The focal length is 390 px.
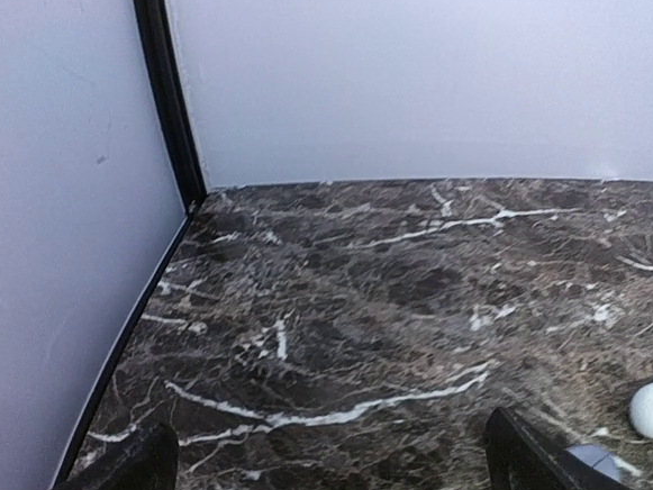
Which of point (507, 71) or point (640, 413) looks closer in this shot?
point (640, 413)

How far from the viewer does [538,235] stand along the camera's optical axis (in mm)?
357

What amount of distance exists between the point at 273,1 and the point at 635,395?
507mm

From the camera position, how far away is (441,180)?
1.523 feet

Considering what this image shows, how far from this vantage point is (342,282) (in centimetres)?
33.0

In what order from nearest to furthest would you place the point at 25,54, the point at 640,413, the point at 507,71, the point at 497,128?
the point at 640,413 < the point at 25,54 < the point at 507,71 < the point at 497,128

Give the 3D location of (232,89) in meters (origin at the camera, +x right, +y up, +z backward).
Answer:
(-0.119, 0.196, -0.450)

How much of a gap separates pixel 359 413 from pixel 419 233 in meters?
0.203

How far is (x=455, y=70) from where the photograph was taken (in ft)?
1.357

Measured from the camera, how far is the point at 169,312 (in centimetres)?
31.4

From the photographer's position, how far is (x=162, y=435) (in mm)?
85

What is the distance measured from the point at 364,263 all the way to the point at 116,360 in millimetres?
242

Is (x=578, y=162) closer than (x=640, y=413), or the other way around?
(x=640, y=413)

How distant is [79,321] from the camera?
29.5 cm

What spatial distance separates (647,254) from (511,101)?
24.8 centimetres

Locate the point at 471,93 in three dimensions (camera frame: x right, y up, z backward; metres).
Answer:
(0.179, 0.186, -0.428)

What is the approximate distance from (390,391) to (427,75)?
35.9cm

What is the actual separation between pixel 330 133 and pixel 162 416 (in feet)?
1.234

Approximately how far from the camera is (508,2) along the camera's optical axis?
0.356 metres

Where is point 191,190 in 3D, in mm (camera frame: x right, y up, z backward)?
(-187, 75, -510)

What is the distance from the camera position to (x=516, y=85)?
415mm

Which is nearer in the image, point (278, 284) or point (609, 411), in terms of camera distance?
point (609, 411)

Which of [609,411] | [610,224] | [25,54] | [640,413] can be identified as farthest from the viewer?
[610,224]
